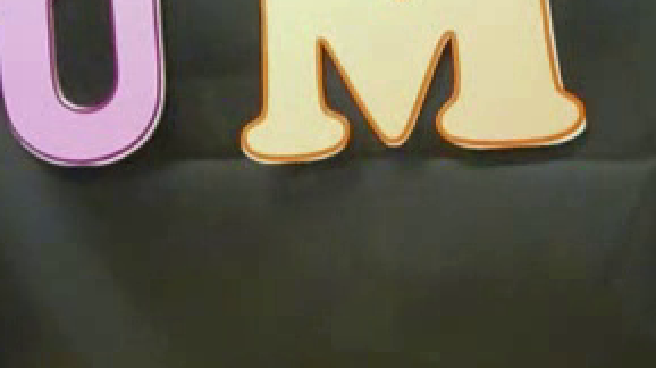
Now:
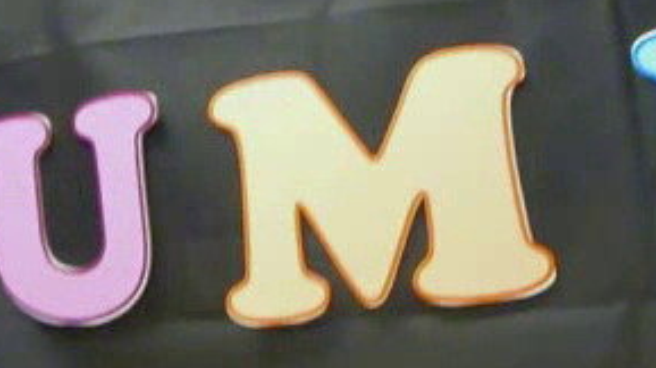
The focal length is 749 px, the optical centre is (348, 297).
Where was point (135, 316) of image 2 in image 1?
[145, 156]
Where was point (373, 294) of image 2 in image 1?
[394, 133]
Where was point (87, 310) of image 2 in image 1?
[96, 149]
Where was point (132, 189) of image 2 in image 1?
[147, 25]
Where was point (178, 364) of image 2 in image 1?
[188, 206]
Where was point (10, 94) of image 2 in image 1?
out of view
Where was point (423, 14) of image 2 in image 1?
out of view
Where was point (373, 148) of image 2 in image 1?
out of view
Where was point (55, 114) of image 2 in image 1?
out of view
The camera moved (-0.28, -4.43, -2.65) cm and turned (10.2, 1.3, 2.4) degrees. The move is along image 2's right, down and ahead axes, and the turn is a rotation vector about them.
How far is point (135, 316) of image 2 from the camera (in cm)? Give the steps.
In image 1: (145, 156)
Lens distortion: too large to triangulate
Depth by eye ≈ 83.4 cm
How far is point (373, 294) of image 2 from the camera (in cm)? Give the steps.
In image 1: (394, 133)
Lens distortion: too large to triangulate
Depth by eye ≈ 77.0 cm
